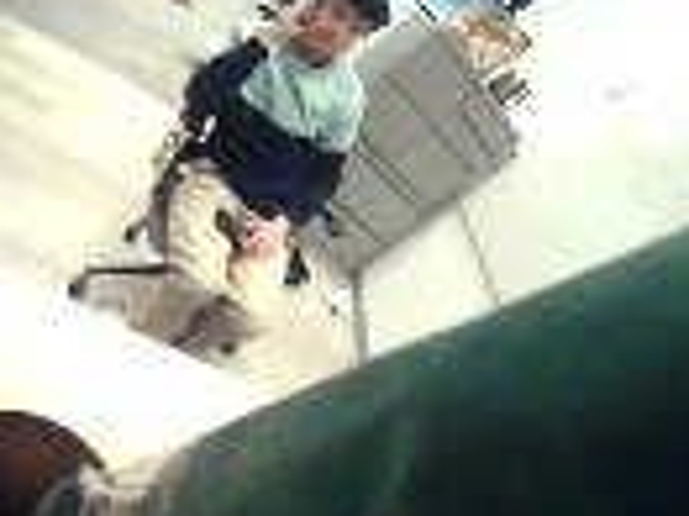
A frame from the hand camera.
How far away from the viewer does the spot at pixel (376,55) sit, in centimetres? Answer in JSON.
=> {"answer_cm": 216.1}
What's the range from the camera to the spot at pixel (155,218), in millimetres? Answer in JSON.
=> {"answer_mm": 1071}
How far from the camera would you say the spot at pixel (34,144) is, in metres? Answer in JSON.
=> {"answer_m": 1.461}
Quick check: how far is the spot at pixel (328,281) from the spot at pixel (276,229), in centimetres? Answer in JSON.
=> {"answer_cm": 139.0}
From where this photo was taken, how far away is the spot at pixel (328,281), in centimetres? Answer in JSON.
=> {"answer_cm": 253.8}
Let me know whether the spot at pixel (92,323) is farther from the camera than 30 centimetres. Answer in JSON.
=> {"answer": true}
